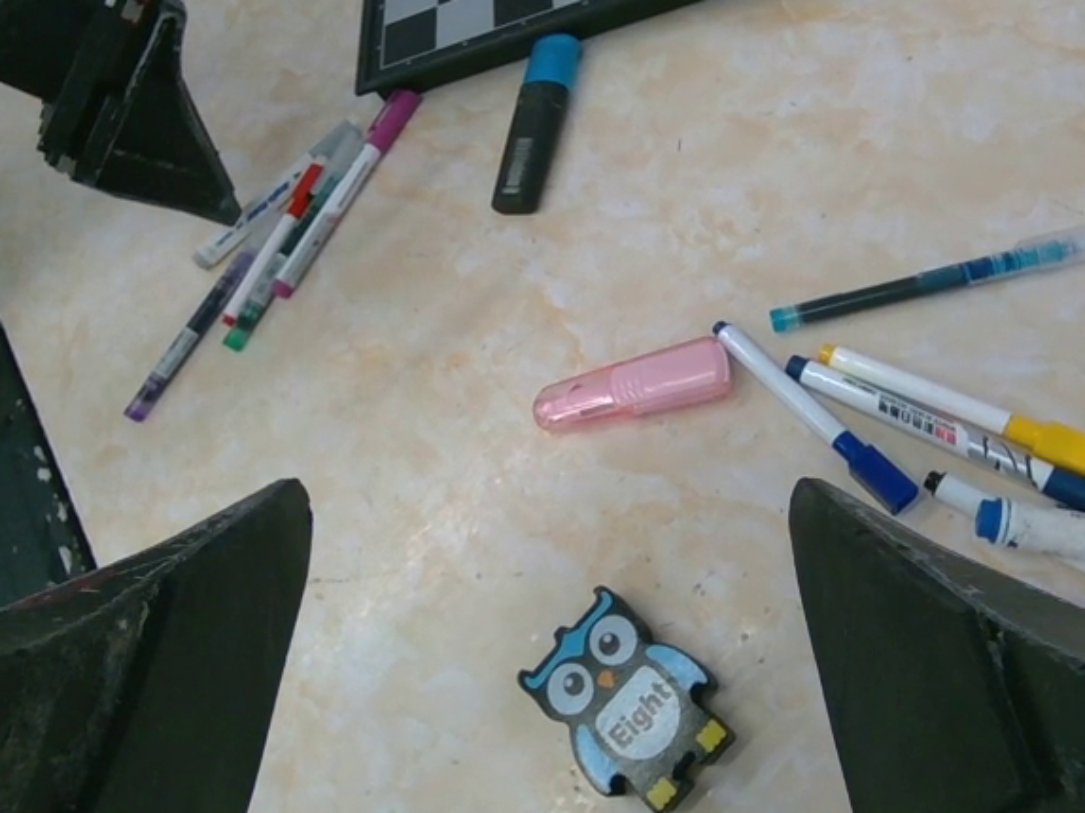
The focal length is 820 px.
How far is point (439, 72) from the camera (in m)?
0.464
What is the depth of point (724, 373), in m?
0.329
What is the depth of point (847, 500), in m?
0.132
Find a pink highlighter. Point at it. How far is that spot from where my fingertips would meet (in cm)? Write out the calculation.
Where the fingertips would meet: at (549, 500), depth ≈ 14.9 cm
Pink highlighter: at (679, 377), depth ≈ 33.4 cm
Ahead = object depth − fingertip depth = 33.4 − 14.9 = 18.5 cm
Right of the fingertips ≈ 4.8 cm
Down from the fingertips ≈ -2.5 cm
Straight-line distance = √(ahead² + right² + down²) = √(18.5² + 4.8² + (-2.5)²) = 19.3 cm
